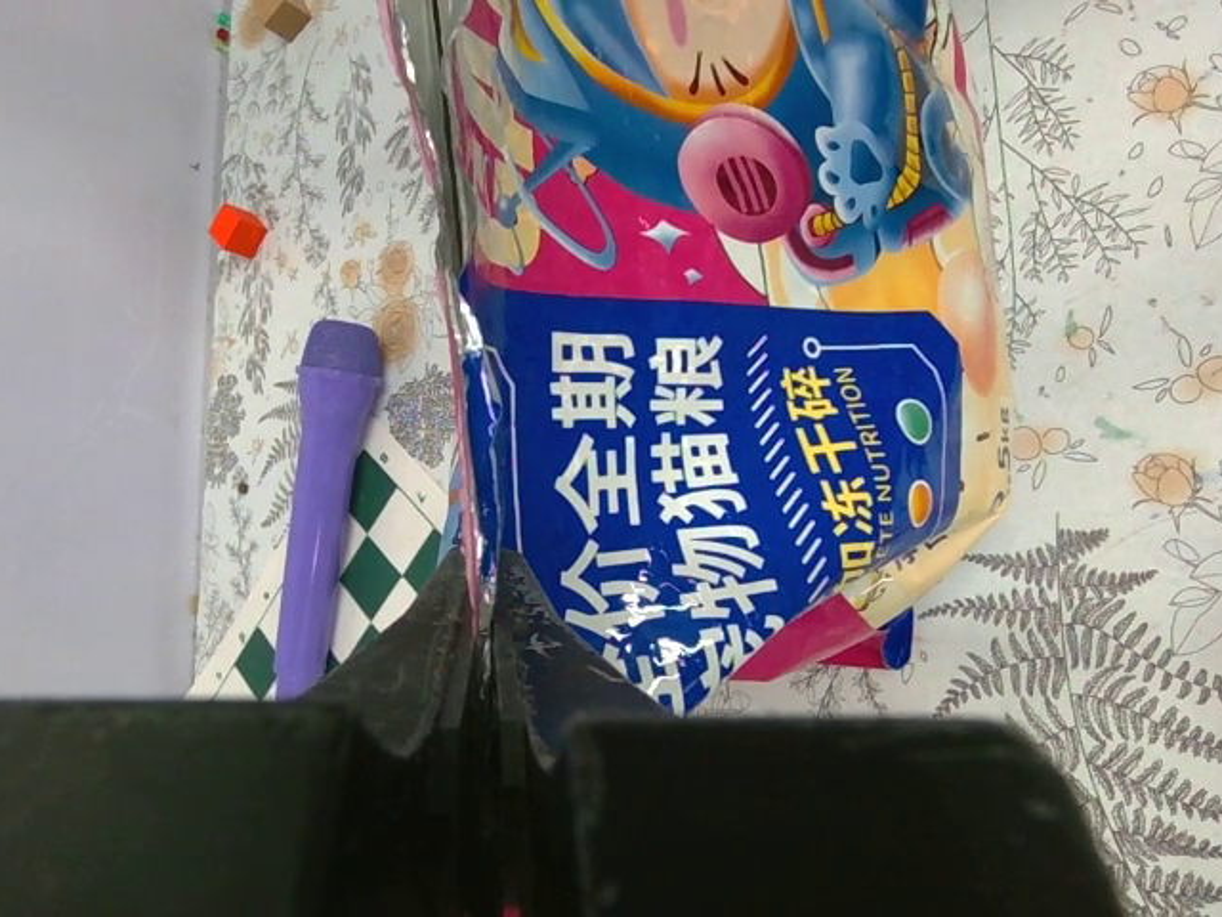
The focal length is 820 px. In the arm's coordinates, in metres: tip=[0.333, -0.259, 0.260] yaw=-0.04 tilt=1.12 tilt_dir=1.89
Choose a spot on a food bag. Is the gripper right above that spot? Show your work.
Food bag: at (705, 157)
Spot straight below the gripper: (832, 572)
Error right in the picture ≈ 0.026 m (measured in the arm's xy plane; from this camera angle, the point appears left of the landing spot)
Error up in the picture ≈ 0.091 m
Picture right, in the arm's axes = (cos(yaw), sin(yaw)) = (cos(-0.04), sin(-0.04)) = (0.999, -0.040)
Picture up, in the arm's axes = (-sin(yaw), cos(yaw)) = (0.040, 0.999)
Move = error right × picture right + error up × picture up = 0.026 × (0.999, -0.040) + 0.091 × (0.040, 0.999) = (0.030, 0.090) m
Goal = tip + move = (0.333, -0.259) + (0.030, 0.090) = (0.363, -0.169) m
Distance to move = √(0.030² + 0.090²) = 0.095 m
Lined up (within 0.02 m)? 0.095 ≥ 0.02, so no
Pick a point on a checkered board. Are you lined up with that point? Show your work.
Checkered board: at (396, 505)
Spot straight below the gripper: (832, 572)
Error right in the picture ≈ -0.245 m
Error up in the picture ≈ 0.039 m
Picture right, in the arm's axes = (cos(yaw), sin(yaw)) = (cos(-0.04), sin(-0.04)) = (0.999, -0.040)
Picture up, in the arm's axes = (-sin(yaw), cos(yaw)) = (0.040, 0.999)
Move = error right × picture right + error up × picture up = -0.245 × (0.999, -0.040) + 0.039 × (0.040, 0.999) = (-0.243, 0.049) m
Goal = tip + move = (0.333, -0.259) + (-0.243, 0.049) = (0.090, -0.210) m
Distance to move = √((-0.243)² + 0.049²) = 0.248 m
Lined up (within 0.02 m)? 0.248 ≥ 0.02, so no
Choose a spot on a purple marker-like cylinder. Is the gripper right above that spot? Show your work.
Purple marker-like cylinder: at (340, 371)
Spot straight below the gripper: (832, 572)
Error right in the picture ≈ -0.252 m
Error up in the picture ≈ 0.113 m
Picture right, in the arm's axes = (cos(yaw), sin(yaw)) = (cos(-0.04), sin(-0.04)) = (0.999, -0.040)
Picture up, in the arm's axes = (-sin(yaw), cos(yaw)) = (0.040, 0.999)
Move = error right × picture right + error up × picture up = -0.252 × (0.999, -0.040) + 0.113 × (0.040, 0.999) = (-0.247, 0.123) m
Goal = tip + move = (0.333, -0.259) + (-0.247, 0.123) = (0.086, -0.136) m
Distance to move = √((-0.247)² + 0.123²) = 0.276 m
Lined up (within 0.02 m)? 0.276 ≥ 0.02, so no
